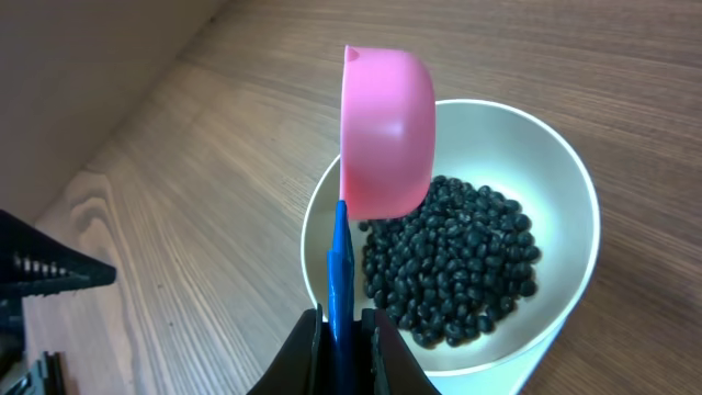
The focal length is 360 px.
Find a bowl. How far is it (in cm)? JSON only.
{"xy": [500, 149], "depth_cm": 23.3}
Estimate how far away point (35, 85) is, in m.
0.64
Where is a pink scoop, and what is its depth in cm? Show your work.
Location: (388, 109)
Opposite edges: (341, 132), (434, 133)
Size in the image = √((434 - 341)² + (133 - 132)²) = 93 px
Actual size ≈ 3.5 cm
Depth = focal length · actual size / size in the image = 360 · 3.5 / 93 = 13.5 cm
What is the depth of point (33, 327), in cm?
55.0
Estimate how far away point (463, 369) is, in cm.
16.1
